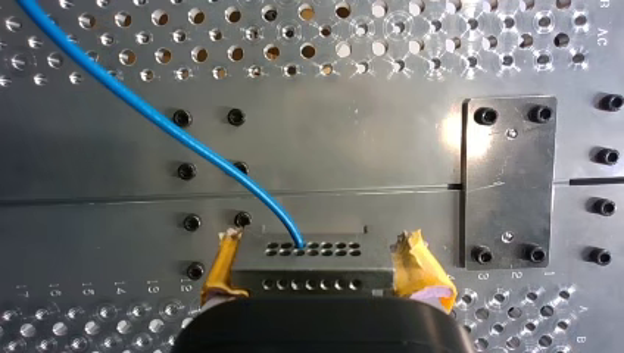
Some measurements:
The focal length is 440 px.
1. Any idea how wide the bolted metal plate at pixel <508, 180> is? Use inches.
2.0 inches
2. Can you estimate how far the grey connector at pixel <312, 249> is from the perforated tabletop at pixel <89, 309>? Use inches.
8.6 inches
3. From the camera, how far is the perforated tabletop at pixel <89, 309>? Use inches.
10.7 inches
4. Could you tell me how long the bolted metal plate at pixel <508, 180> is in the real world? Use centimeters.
9.9 centimeters
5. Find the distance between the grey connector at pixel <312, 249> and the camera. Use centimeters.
11.4 centimeters
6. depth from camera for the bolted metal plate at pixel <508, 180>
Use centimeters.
25.5 centimeters
